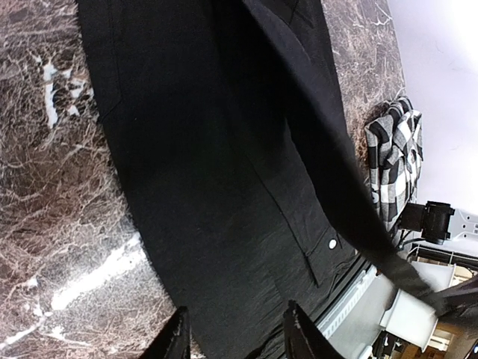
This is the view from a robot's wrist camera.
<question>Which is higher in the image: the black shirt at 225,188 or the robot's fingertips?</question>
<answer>the black shirt at 225,188</answer>
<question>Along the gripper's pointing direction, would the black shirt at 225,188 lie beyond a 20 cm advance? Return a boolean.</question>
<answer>false</answer>
